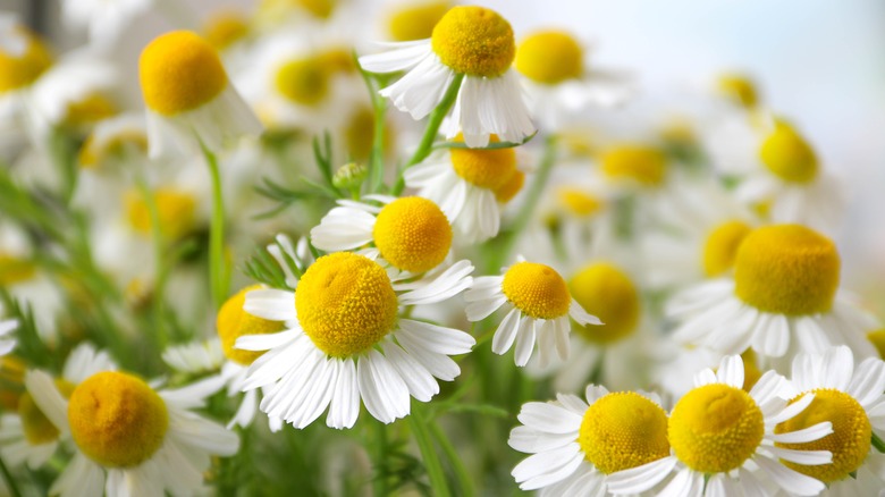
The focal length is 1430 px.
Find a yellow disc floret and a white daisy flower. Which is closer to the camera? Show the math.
Yellow disc floret: at (786, 270), depth ≈ 13.8 cm
White daisy flower: at (352, 343), depth ≈ 11.5 cm
Comparison: 11.5 < 13.8
Closer: white daisy flower
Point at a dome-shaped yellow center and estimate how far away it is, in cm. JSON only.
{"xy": [345, 303], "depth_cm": 11.3}
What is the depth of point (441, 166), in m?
0.128
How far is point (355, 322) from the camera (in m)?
0.114
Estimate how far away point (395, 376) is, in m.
0.115
